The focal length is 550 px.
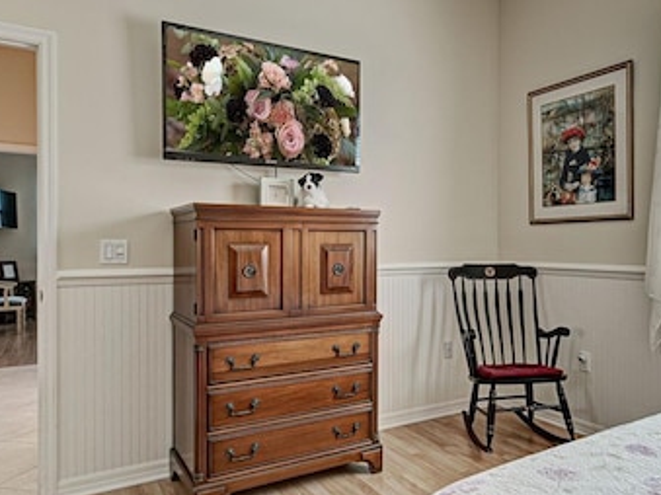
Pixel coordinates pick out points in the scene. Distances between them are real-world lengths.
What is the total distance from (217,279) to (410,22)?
219cm

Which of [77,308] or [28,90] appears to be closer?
[77,308]

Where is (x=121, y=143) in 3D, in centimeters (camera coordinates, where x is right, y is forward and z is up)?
(-97, 278, 48)

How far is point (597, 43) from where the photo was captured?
10.4 feet

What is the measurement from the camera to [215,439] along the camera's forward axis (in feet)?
7.78

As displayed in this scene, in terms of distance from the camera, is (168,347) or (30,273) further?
(30,273)

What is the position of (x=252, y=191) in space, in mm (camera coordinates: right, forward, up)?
(-398, 3037, 287)

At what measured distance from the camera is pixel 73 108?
106 inches

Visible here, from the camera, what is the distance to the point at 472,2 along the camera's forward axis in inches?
151

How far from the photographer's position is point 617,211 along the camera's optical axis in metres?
2.98

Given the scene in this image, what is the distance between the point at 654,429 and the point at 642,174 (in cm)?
195

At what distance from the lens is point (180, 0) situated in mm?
2921

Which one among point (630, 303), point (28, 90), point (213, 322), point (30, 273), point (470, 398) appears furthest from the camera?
point (30, 273)

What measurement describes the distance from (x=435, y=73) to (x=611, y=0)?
110 centimetres

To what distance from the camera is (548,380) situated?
2905 millimetres

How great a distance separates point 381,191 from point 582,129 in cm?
127

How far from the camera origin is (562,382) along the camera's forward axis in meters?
3.23

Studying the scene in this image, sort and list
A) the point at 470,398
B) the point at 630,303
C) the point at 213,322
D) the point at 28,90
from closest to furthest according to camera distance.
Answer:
1. the point at 213,322
2. the point at 630,303
3. the point at 470,398
4. the point at 28,90

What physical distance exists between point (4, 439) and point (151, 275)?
1601 mm

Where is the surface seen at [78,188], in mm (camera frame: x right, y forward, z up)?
(-1129, 2687, 259)

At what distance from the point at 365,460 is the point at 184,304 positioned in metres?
1.17

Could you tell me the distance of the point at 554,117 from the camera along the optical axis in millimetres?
3419

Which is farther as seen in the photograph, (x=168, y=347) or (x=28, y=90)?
(x=28, y=90)
